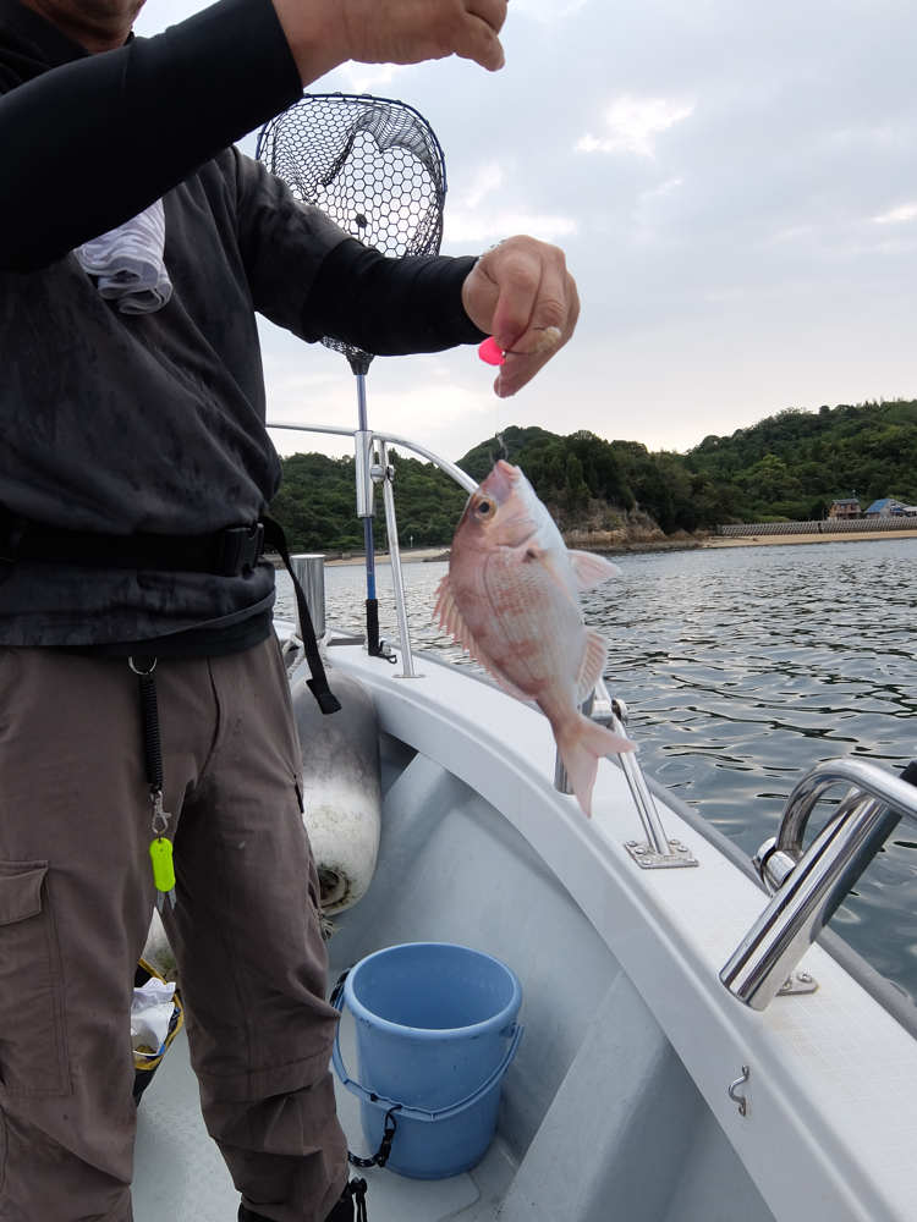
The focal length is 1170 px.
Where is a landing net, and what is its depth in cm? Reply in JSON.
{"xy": [363, 174], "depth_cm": 236.8}
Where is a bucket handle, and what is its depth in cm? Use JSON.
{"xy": [407, 1108], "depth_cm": 170.1}
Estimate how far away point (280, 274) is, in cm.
148.8
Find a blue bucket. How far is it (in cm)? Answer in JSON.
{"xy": [432, 1052], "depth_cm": 169.9}
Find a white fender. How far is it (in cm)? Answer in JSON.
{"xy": [340, 787], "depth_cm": 231.1}
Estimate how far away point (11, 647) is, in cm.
119.1
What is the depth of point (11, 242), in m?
1.060
